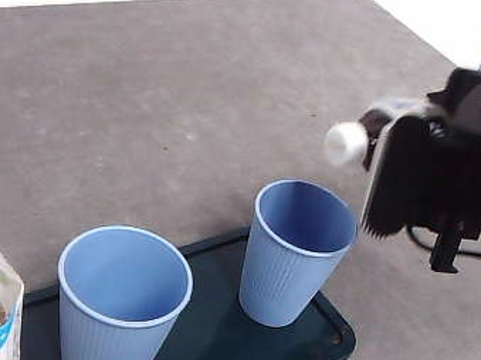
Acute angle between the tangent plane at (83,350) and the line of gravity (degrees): 6°
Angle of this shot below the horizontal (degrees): 37°
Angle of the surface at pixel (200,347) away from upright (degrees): 89°
